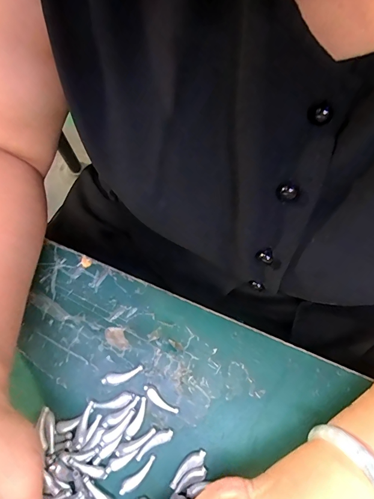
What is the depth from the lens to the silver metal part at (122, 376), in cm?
26.1
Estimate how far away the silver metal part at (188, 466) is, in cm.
24.2
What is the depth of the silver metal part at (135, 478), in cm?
24.0
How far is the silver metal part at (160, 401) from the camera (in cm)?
25.6
